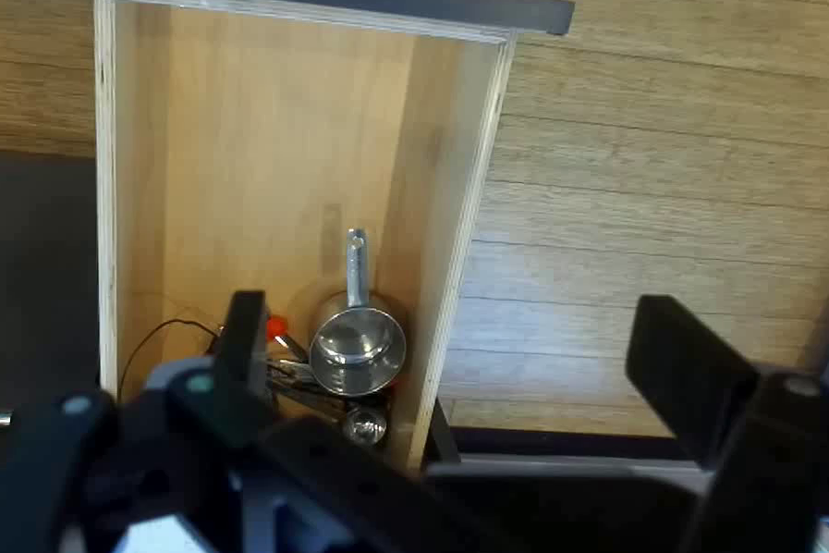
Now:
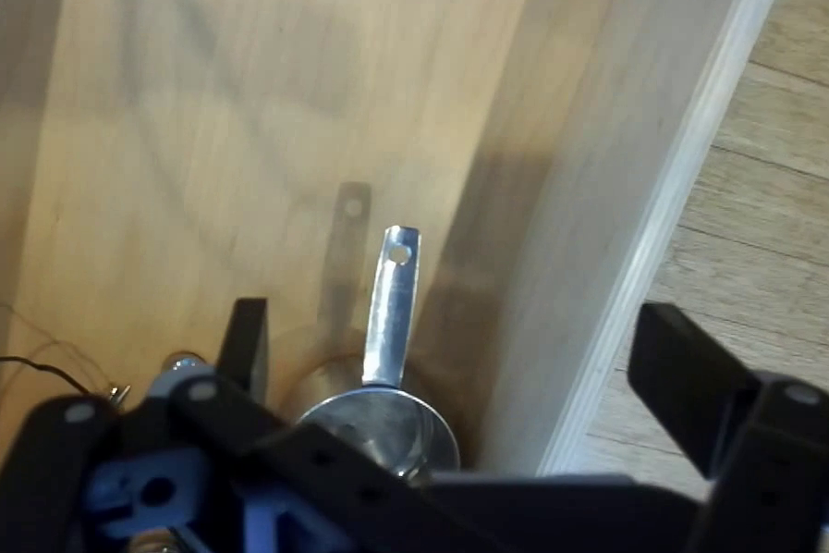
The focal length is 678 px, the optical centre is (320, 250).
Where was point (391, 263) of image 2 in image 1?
[353, 246]
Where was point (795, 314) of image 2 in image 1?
[721, 182]
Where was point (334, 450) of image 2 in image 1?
on the gripper
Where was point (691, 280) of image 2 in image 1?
[631, 168]
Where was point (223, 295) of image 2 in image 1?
[271, 270]
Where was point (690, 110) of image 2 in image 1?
[471, 168]
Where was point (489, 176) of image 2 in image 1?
[401, 188]
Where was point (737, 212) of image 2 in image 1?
[662, 107]
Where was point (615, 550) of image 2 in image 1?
on the gripper
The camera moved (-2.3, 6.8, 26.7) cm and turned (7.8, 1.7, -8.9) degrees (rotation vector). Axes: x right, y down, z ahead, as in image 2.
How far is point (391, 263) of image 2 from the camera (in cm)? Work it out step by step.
Same point in image 1: (353, 246)
Lens distortion: small
Without the rotation = (353, 246) rotated by (-7.8, -1.7, 8.9) degrees = (326, 342)
Disparity in y = 342 − 263 = 79 px
Pixels from centre = 342 − 250 = 92 px
Depth = (focal length × move down − pixels from centre × move ahead) ÷ disparity = (678 × 6.8 − 92 × 26.7) ÷ 79 = (4610.4 − 2456.4) ÷ 79 = 2154 ÷ 79 = 27.3 cm
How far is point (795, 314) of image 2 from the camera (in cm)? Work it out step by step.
Same point in image 1: (721, 182)
Lens distortion: small
Without the rotation = (721, 182) rotated by (-7.8, -1.7, 8.9) degrees = (694, 335)
Disparity in x = 694 − 795 = -101 px
Pixels from centre = 694 − 320 = 374 px
Depth = (focal length × move right − pixels from centre × move ahead) ÷ disparity = (678 × (-2.3) − 374 × 26.7) ÷ (-101) = (-1559.4 − 9985.8) ÷ (-101) = -11545.2 ÷ (-101) = 114.3 cm
